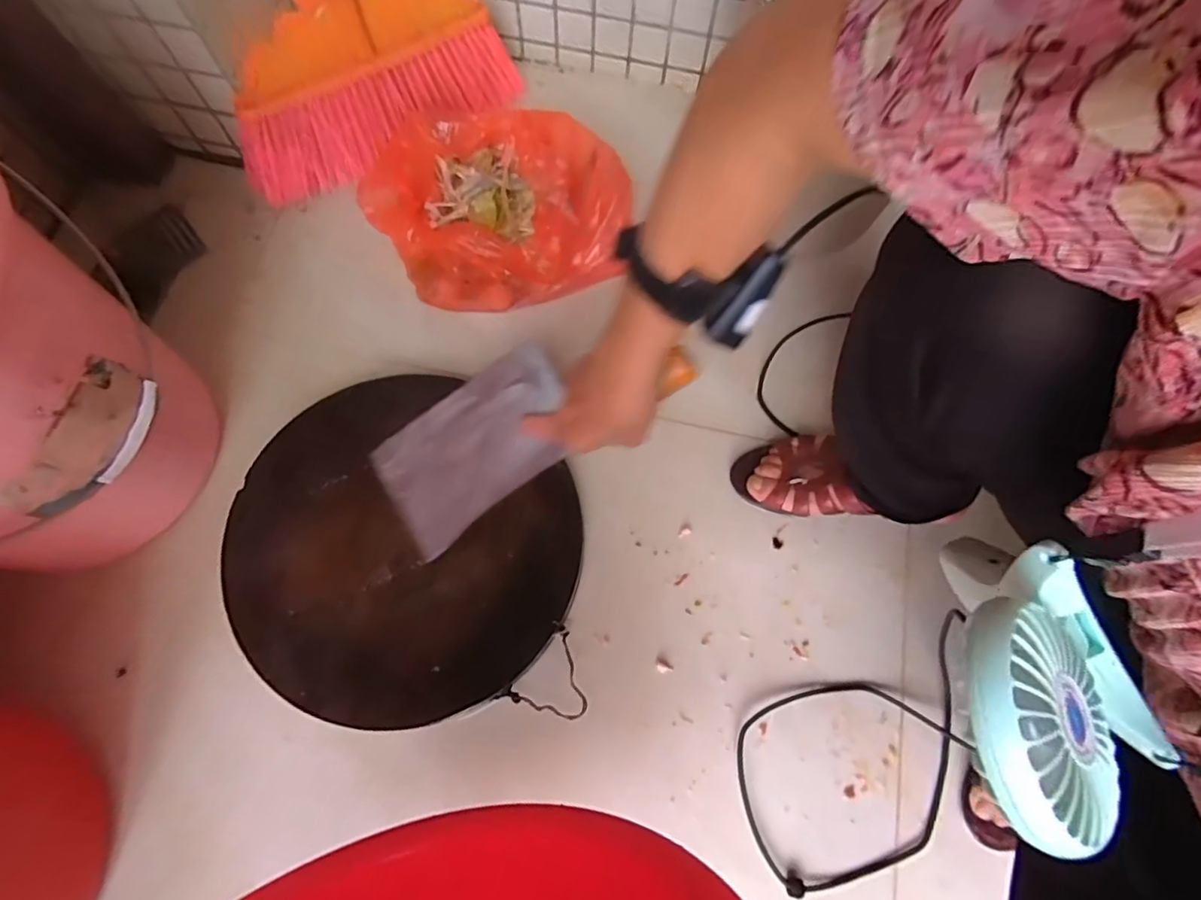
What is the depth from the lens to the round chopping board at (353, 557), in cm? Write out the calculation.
Opposite edges: (221, 551), (583, 551)
Real size parallel to the image plane ≈ 34.5 cm
Apparent size = 583 − 221 = 362 px
Focal length ≈ 570 px
Distance = focal length × real size ÷ apparent size = 570 × 34.5 ÷ 362 = 54.3 cm
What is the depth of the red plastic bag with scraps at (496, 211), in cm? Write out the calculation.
Opposite edges: (359, 206), (633, 206)
Real size parallel to the image plane ≈ 31.5 cm
Apparent size = 633 − 359 = 274 px
Distance = focal length × real size ÷ apparent size = 570 × 31.5 ÷ 274 = 65.5 cm
